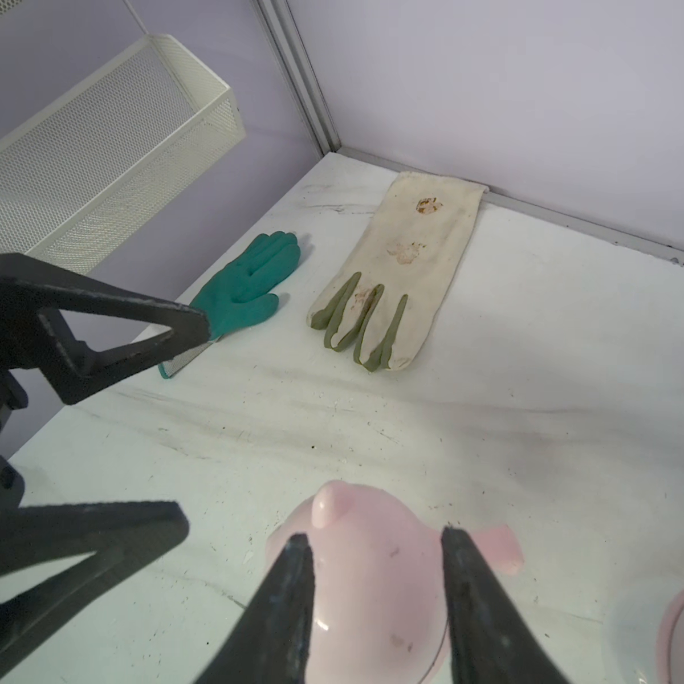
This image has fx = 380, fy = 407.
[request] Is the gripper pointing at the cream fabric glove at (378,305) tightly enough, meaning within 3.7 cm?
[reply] no
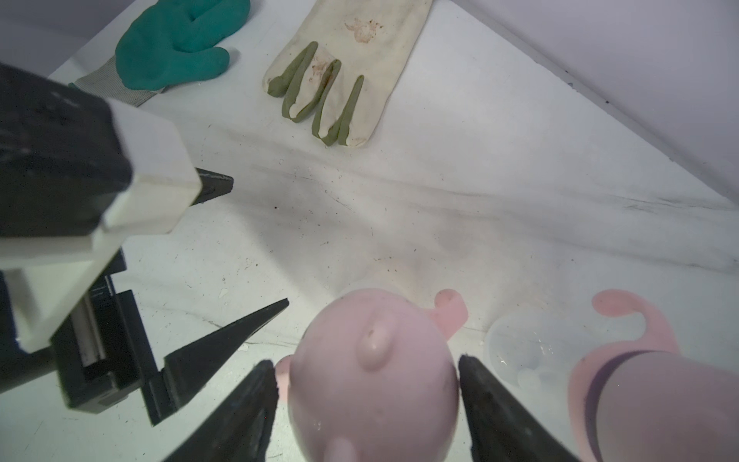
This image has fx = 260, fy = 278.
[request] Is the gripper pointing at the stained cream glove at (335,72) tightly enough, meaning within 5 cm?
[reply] no
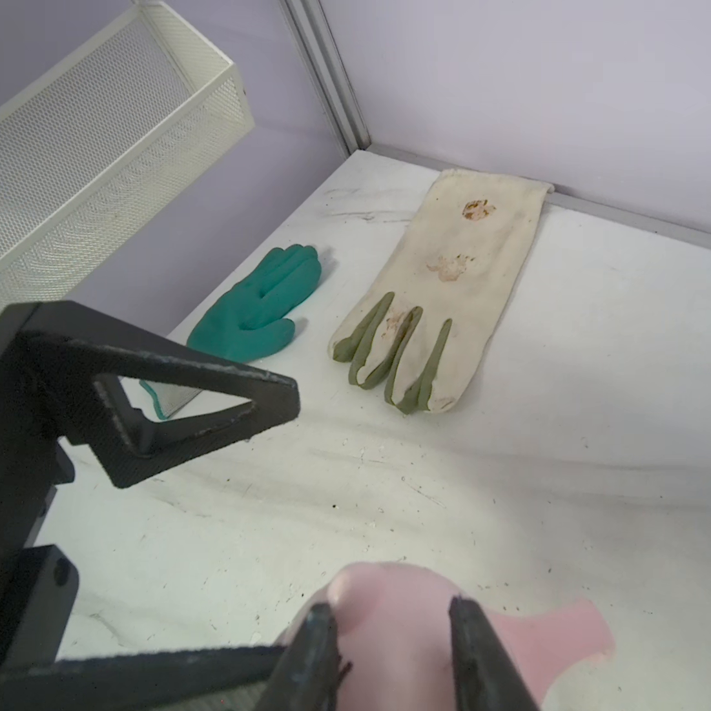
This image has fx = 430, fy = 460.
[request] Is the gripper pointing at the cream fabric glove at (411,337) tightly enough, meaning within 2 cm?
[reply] no
